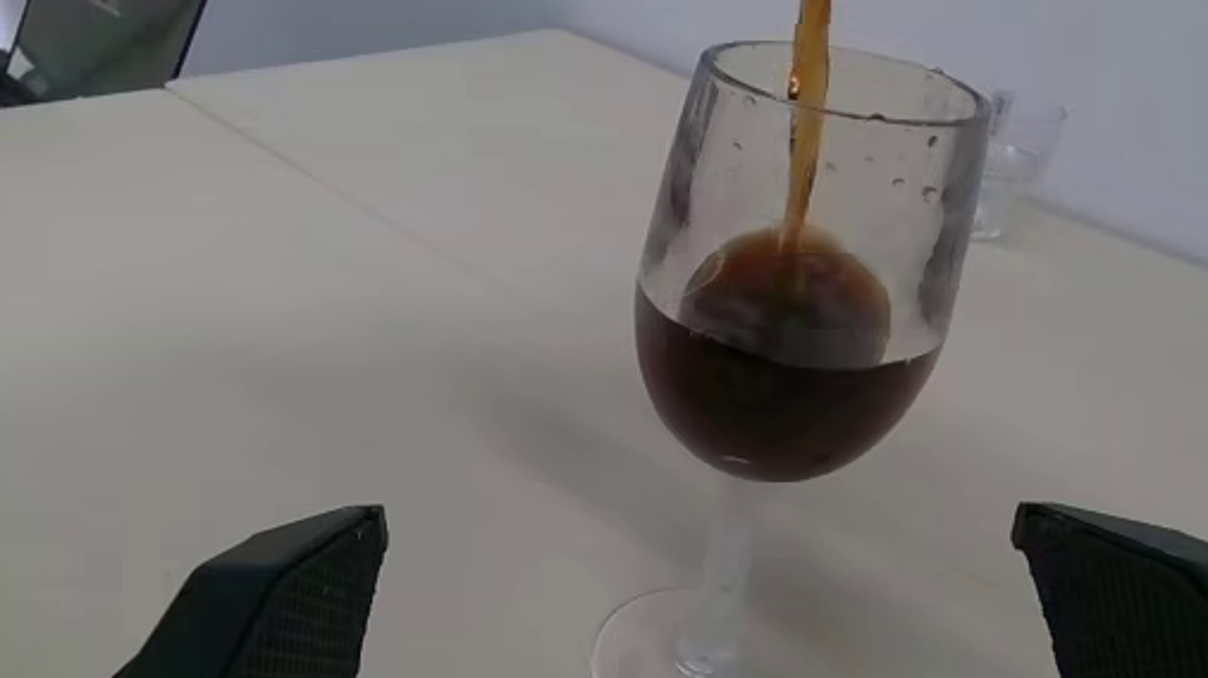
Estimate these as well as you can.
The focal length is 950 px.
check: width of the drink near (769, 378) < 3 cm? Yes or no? no
